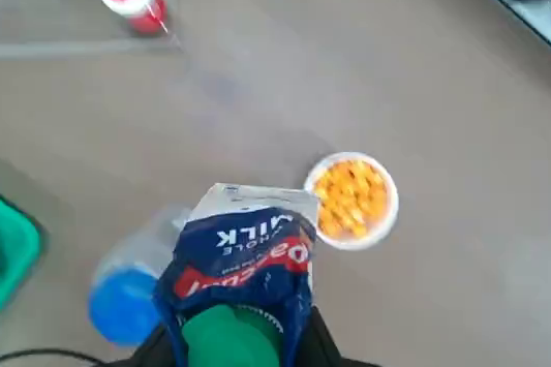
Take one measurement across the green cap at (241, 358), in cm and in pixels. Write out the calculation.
Real span ≈ 2.5 cm
Edge pixels: (188, 358), (279, 358)
Span in the image = 279 - 188 = 91 px
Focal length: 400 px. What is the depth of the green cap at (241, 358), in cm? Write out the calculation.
Distance = focal length · real span / span in the image = 400 · 2.5 / 91 = 11.0 cm
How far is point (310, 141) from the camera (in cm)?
55.0
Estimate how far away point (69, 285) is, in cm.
57.4
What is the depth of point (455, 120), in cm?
55.0
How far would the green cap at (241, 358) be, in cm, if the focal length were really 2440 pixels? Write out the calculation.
Distance = focal length · real span / span in the image = 2440 · 2.5 / 91 = 67.0 cm
